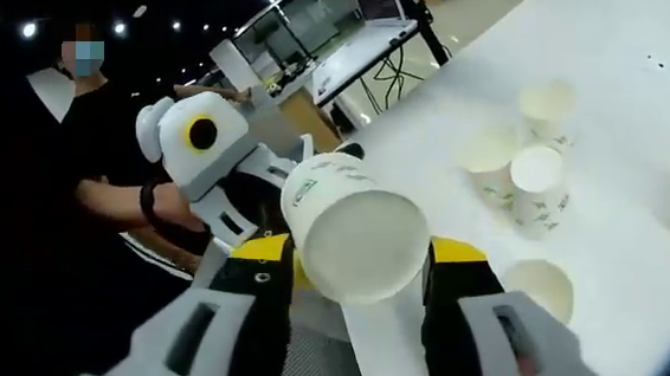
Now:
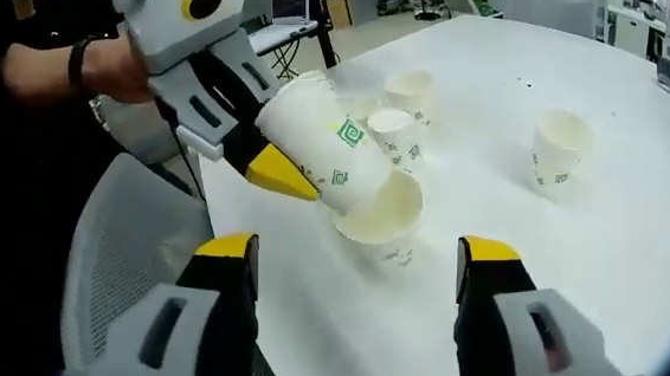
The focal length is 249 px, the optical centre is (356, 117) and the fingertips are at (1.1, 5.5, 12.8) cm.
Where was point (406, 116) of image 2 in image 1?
[552, 160]
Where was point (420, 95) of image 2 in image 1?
[561, 115]
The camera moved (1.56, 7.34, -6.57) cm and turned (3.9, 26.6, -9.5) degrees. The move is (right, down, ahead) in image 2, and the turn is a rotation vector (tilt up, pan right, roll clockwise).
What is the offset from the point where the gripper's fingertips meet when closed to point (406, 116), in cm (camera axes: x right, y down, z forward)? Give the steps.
In image 1: (552, 160)
Lens distortion: too large to triangulate
Depth ≈ 28.4 cm
Right of the camera = (x - centre x) · depth / focal length = (406 - 356) · 28.4 / 249 = 5.7 cm
Down from the camera = (y - centre y) · depth / focal length = (116 - 117) · 28.4 / 249 = -0.1 cm
Offset = (right, down, depth) - fingertips = (5.7, -0.1, 28.4) - (1.1, 5.5, 12.8) = (4.6, -5.6, 15.6) cm
Between the fingers? no
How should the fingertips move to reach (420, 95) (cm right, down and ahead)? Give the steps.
In image 1: (561, 115)
Lens distortion: too large to triangulate
Depth ≈ 33.2 cm
Right of the camera ≈ 8.9 cm
Down from the camera ≈ -3.0 cm
Offset = (right, down, depth) - fingertips = (8.9, -3.0, 33.2) - (1.1, 5.5, 12.8) = (7.8, -8.5, 20.4) cm
Between the fingers? no
